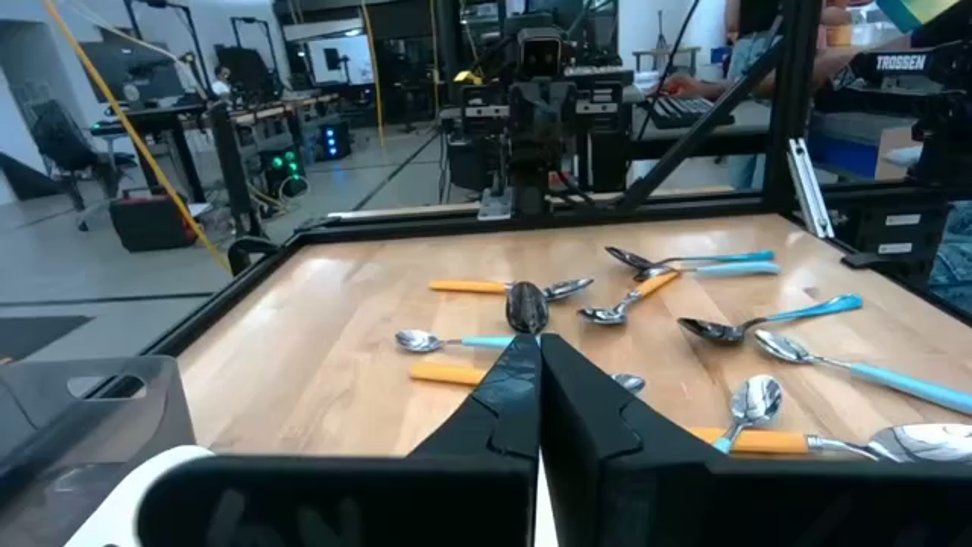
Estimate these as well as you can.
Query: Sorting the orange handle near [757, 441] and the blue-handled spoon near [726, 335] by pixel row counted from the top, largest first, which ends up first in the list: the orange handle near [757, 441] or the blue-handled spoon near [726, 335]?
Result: The orange handle.
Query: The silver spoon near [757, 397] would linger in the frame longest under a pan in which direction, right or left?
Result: Right.
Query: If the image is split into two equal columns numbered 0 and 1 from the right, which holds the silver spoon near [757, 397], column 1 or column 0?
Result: Column 0.
